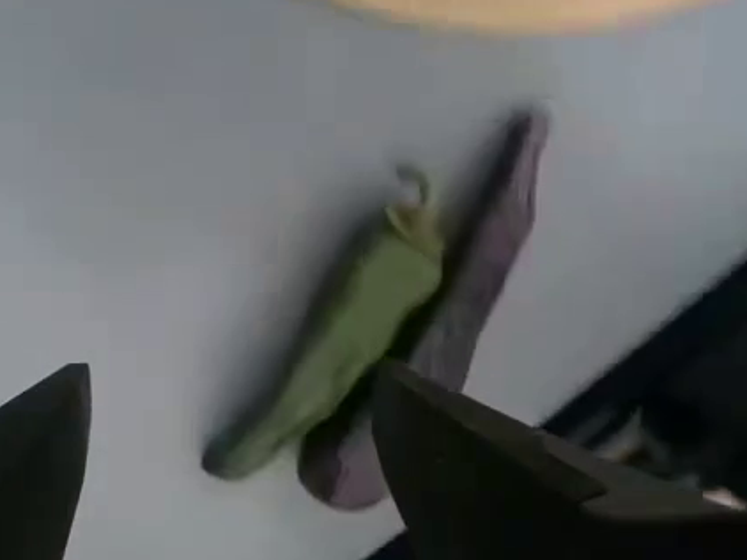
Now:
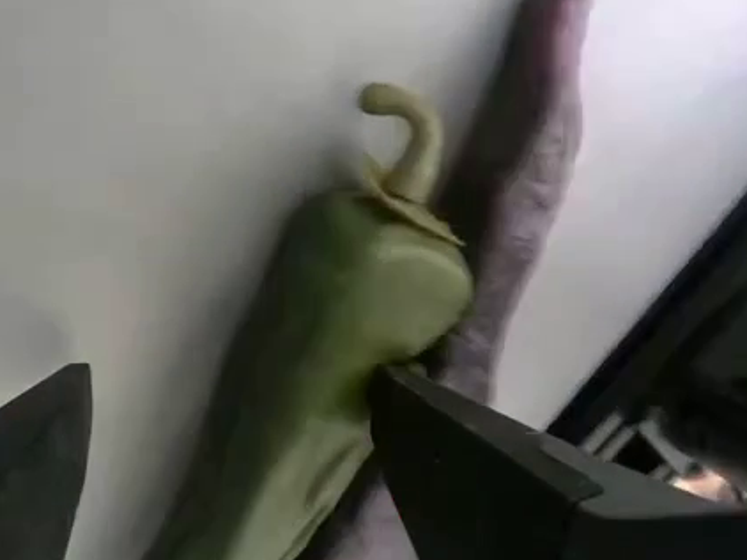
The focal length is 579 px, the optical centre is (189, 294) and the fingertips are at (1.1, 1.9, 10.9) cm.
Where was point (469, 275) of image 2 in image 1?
[447, 272]
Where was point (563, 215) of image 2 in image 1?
[526, 252]
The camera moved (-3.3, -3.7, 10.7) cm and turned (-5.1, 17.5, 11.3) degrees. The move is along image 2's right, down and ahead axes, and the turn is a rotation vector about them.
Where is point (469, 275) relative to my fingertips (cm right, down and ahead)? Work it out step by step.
Same point in image 1: (447, 272)
Lens distortion: small
Corrected for the turn = (447, 272) rotated by (5.1, -17.5, -11.3) degrees = (244, 194)
Shift in x = 244 - 469 = -225 px
Pixels from centre = 244 - 189 = 55 px
Depth = (focal length * move right - pixels from centre * move ahead) / shift = (579 * (-3.3) - 55 * 10.7) / (-225) = (-1910.7 - 588.5) / (-225) = -2499.2 / (-225) = 11.1 cm
Right of the camera = (x - centre x) * depth / focal length = (469 - 189) * 11.1 / 579 = 5.4 cm
Down from the camera = (y - centre y) * depth / focal length = (275 - 294) * 11.1 / 579 = -0.4 cm
Offset = (right, down, depth) - fingertips = (5.4, -0.4, 11.1) - (1.1, 1.9, 10.9) = (4.3, -2.3, 0.2) cm
Would the fingertips close on that exact spot? no
